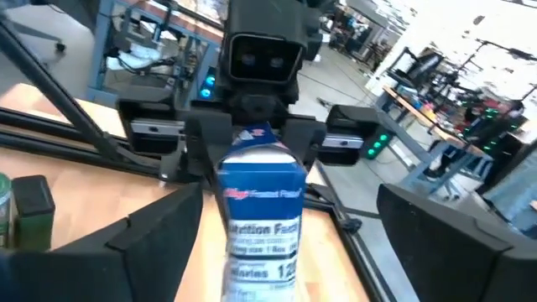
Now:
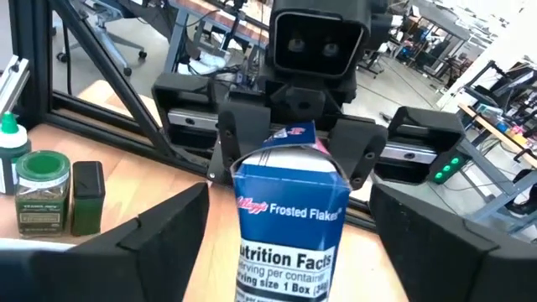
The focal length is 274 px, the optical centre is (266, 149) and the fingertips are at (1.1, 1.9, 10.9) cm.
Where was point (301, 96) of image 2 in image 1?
[255, 102]
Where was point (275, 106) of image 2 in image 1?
[232, 111]
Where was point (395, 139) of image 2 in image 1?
[332, 131]
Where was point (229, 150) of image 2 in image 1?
[194, 152]
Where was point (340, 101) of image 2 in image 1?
[286, 103]
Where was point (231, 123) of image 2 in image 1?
[197, 129]
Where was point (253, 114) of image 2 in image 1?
[217, 120]
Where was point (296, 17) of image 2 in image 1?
[248, 38]
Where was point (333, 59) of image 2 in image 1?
[279, 69]
